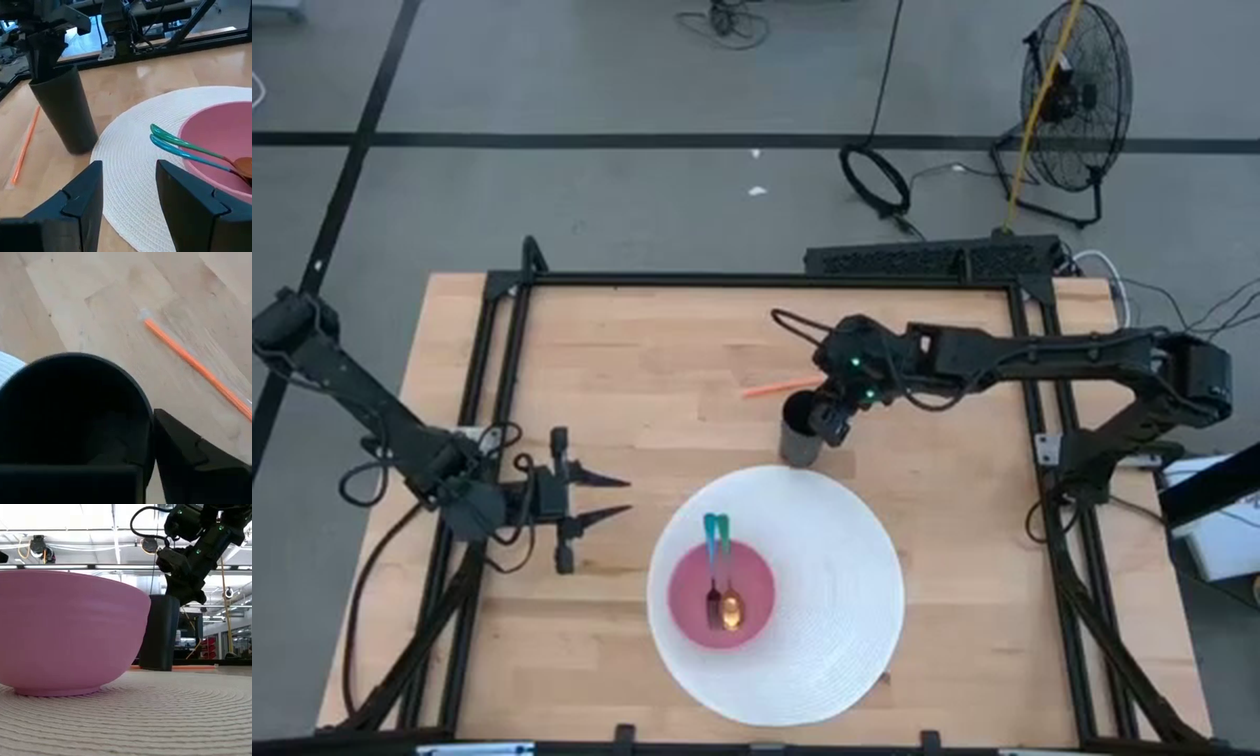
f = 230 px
### Is the target, the bowl at 245,141, left or right of where the fingers are?
Right.

### Is the bowl at 245,141 still farther away than 0.07 metres along the line the tool tip is pointing?
Yep.

